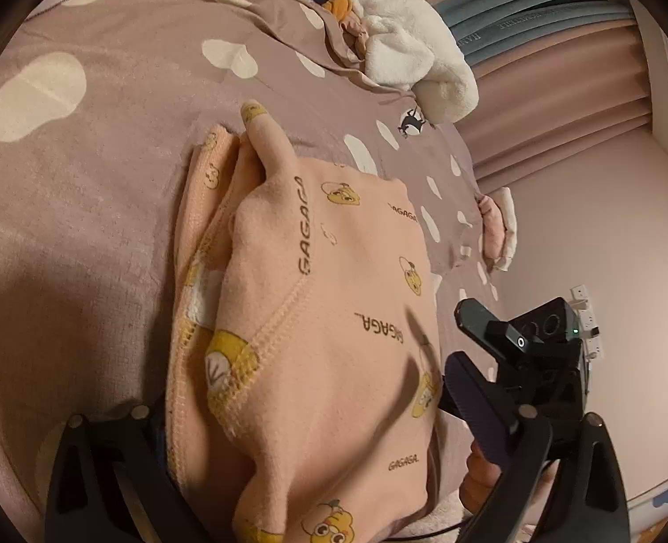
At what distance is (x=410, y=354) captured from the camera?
12.5cm

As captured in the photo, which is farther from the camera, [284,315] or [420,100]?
[420,100]

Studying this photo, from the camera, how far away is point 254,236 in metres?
0.08

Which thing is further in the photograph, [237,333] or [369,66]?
[369,66]

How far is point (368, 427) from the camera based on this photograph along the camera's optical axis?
9.7 centimetres

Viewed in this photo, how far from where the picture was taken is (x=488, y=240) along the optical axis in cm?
78.8

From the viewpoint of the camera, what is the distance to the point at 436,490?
0.17m

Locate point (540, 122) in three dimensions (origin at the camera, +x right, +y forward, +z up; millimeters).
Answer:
(1180, 1049, 872)

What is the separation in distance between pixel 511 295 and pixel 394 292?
1417 mm

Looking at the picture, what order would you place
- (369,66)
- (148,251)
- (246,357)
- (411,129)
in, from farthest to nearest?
(411,129), (369,66), (148,251), (246,357)

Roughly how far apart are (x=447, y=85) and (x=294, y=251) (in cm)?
63.5

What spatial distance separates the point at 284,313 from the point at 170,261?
5.6 cm

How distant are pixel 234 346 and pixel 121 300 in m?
0.05

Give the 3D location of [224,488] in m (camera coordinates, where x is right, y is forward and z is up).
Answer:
(-0.037, 0.063, -0.071)

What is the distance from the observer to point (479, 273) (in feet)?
2.15

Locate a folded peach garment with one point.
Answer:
(330,324)

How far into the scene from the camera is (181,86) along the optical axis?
0.391ft

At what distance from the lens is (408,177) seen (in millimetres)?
420
